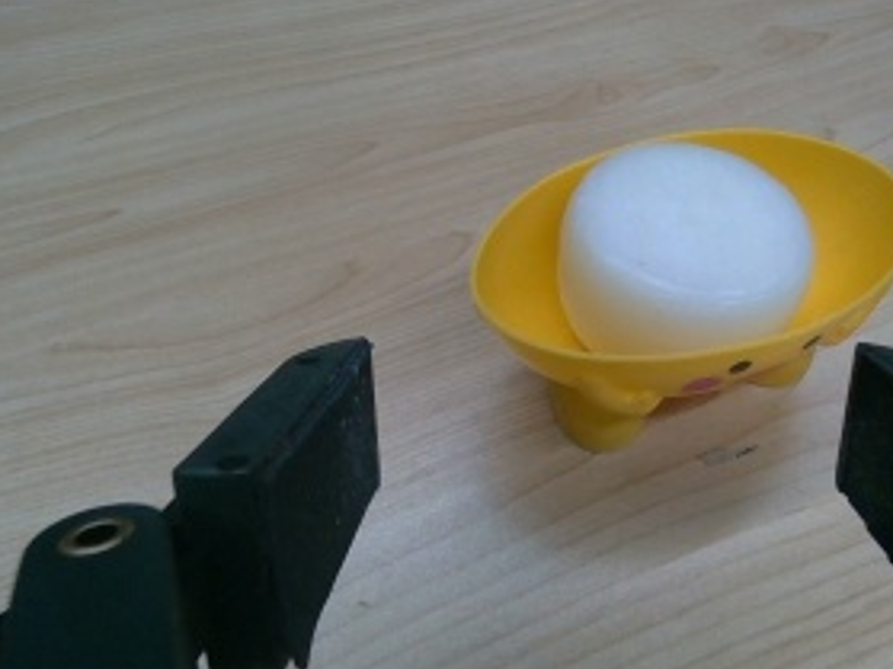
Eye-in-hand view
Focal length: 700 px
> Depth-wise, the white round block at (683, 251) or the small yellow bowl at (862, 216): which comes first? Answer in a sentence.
Comparing the white round block at (683, 251) and the small yellow bowl at (862, 216), the smaller distance from the camera belongs to the white round block.
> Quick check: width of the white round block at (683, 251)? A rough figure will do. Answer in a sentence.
From the image, the width of the white round block at (683, 251) is estimated at 6 centimeters.
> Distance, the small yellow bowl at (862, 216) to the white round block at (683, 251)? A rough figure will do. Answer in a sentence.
As the crow flies, the small yellow bowl at (862, 216) to the white round block at (683, 251) is 7 centimeters.
